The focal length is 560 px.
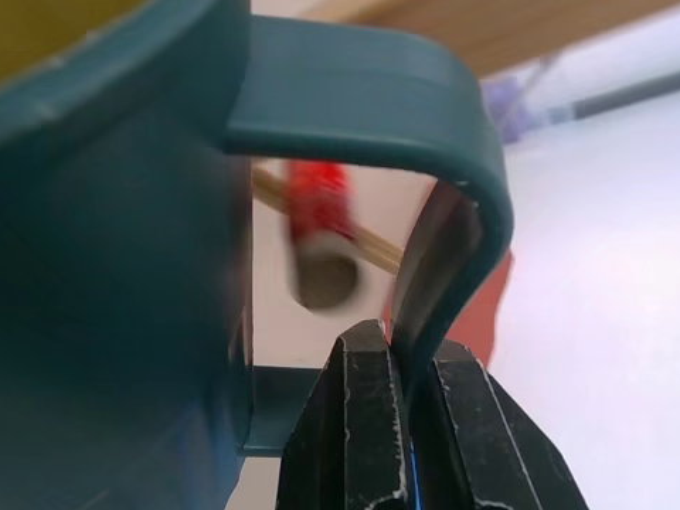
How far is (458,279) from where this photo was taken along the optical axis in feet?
0.201

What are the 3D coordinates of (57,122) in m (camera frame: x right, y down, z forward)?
(-0.022, -0.010, 0.044)

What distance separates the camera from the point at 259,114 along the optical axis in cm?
5.6

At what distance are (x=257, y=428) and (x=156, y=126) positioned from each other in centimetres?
7.6

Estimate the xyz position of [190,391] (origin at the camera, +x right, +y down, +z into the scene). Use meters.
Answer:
(-0.020, 0.018, 0.073)

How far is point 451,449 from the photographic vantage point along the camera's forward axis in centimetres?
6.3

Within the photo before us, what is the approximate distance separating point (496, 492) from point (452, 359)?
21 millimetres

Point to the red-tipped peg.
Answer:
(319, 223)

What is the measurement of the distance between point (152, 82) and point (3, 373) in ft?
0.112

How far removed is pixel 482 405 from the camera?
0.068 m

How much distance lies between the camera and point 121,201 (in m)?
0.053

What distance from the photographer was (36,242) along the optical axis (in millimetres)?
49

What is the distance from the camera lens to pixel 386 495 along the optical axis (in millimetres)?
57

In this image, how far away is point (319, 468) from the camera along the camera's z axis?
2.39 inches

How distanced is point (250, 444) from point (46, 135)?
0.080m
